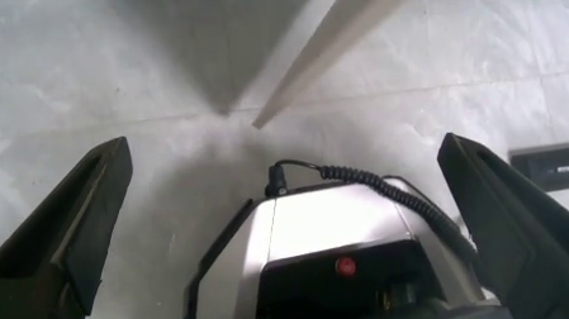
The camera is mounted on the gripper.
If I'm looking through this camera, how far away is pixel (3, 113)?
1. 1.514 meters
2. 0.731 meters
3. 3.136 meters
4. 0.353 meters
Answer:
2. 0.731 meters
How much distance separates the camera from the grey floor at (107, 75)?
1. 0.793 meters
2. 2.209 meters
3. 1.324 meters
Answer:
1. 0.793 meters
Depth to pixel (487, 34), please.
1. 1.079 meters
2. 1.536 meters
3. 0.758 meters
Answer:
1. 1.079 meters
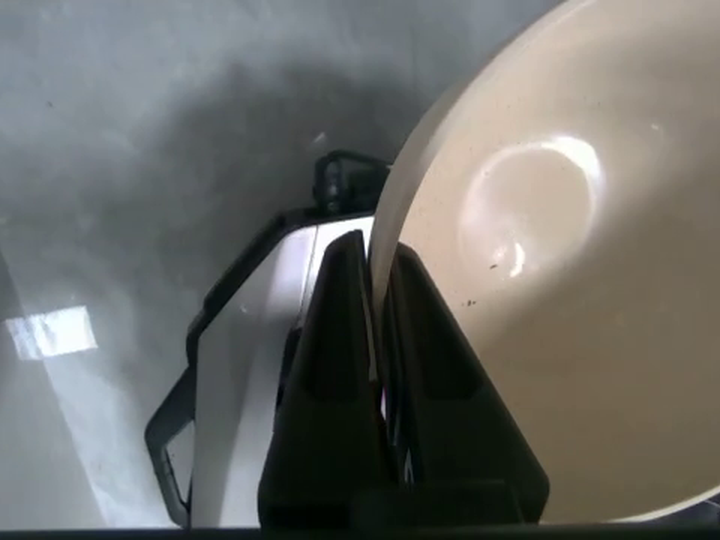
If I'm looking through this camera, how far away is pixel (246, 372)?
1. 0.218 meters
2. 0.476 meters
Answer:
2. 0.476 meters
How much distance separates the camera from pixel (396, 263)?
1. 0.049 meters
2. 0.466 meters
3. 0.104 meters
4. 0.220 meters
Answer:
3. 0.104 meters
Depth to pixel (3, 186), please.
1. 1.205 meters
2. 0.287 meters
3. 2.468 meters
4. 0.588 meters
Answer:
4. 0.588 meters
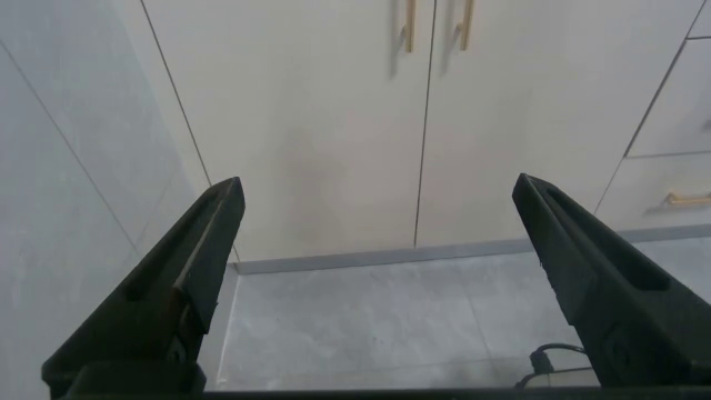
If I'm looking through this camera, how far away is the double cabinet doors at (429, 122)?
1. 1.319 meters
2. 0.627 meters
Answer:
2. 0.627 meters
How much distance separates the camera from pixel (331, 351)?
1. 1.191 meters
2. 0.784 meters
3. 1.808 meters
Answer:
2. 0.784 meters
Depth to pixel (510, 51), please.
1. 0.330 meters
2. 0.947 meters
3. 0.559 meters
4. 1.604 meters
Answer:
3. 0.559 meters
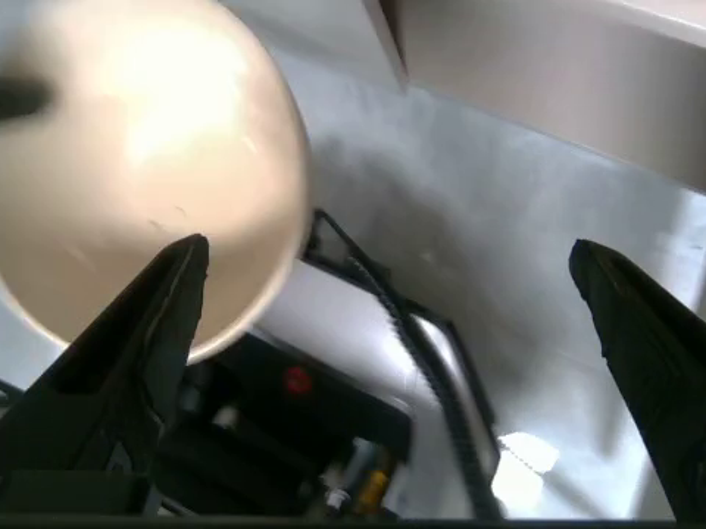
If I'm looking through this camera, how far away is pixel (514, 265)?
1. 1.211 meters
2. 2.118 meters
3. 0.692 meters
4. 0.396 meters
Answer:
3. 0.692 meters
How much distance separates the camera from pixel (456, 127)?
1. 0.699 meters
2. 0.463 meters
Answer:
1. 0.699 meters
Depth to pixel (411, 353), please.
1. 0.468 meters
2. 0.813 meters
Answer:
1. 0.468 meters
